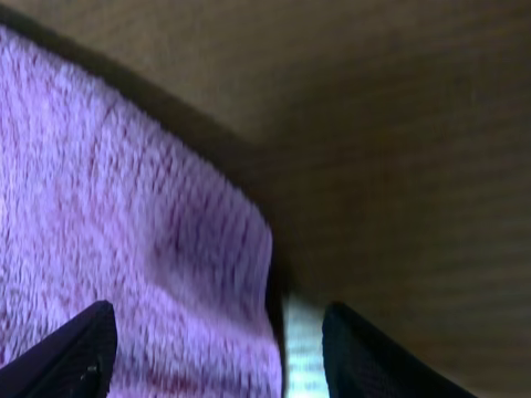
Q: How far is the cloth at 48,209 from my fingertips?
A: Looks like 7.7 centimeters.
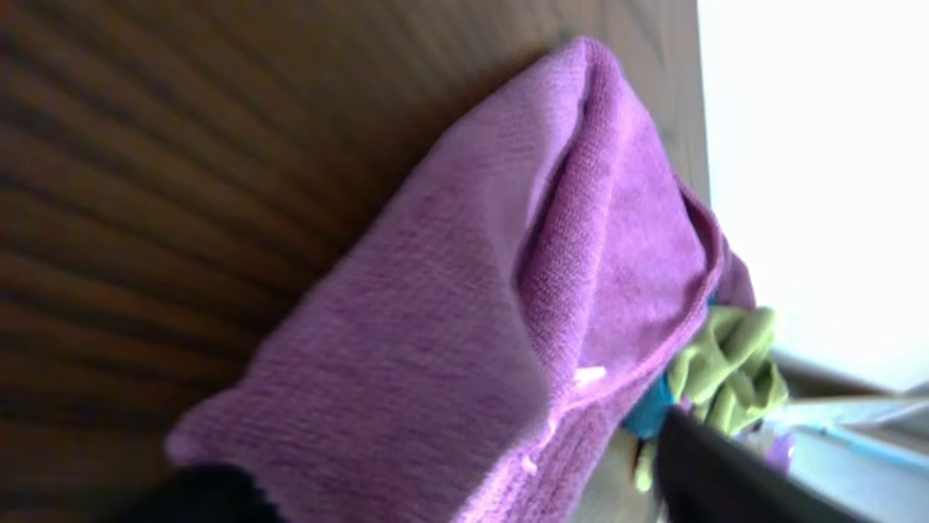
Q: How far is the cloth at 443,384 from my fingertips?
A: Looks like 1.5 centimeters.
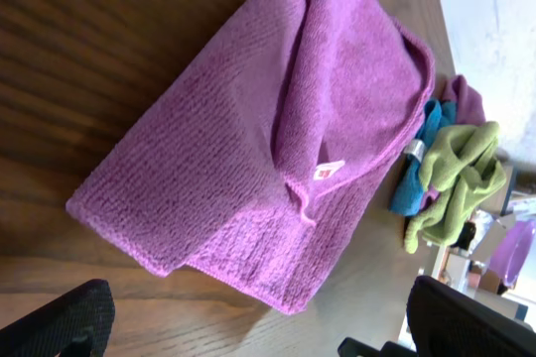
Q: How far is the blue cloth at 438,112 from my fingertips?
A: Looks like 42.6 centimeters.
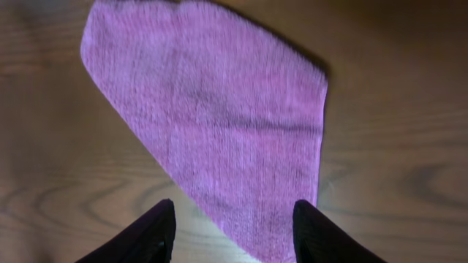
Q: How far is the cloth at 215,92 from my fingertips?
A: Looks like 19.3 centimeters.
